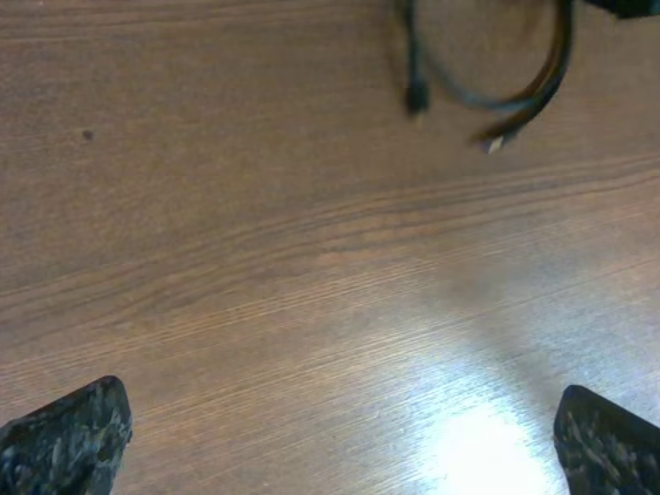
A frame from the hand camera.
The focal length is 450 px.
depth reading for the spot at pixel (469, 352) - 33.9 centimetres
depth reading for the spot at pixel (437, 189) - 33.4 centimetres
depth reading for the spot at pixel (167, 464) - 27.8 centimetres
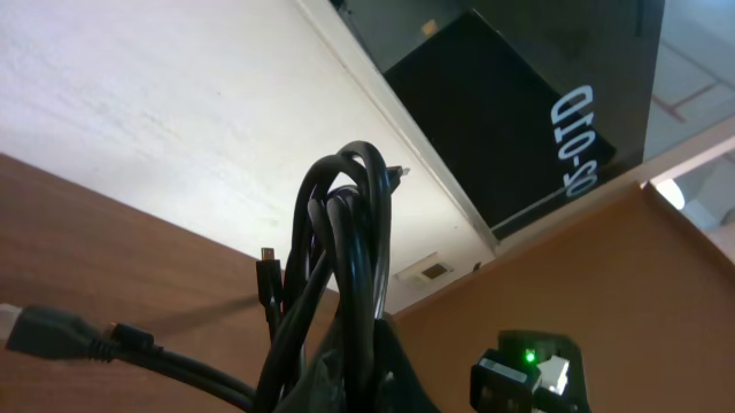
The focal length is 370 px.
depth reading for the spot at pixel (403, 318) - 114.8 centimetres
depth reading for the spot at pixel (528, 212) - 101.8 centimetres
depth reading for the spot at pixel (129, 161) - 47.7 centimetres
